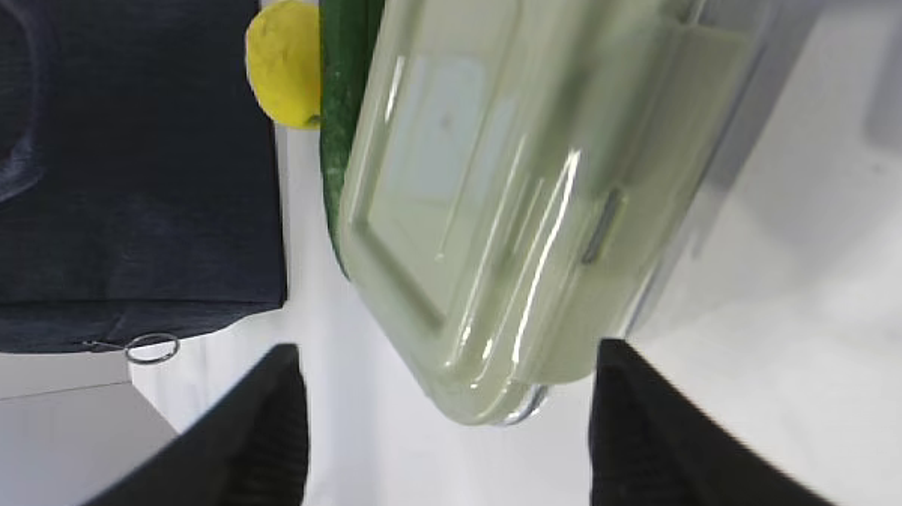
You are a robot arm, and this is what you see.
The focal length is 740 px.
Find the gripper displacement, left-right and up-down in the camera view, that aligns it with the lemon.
Adjust 6.5 centimeters left and 0.7 centimeters up.
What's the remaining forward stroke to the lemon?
Roughly 23.0 centimeters.
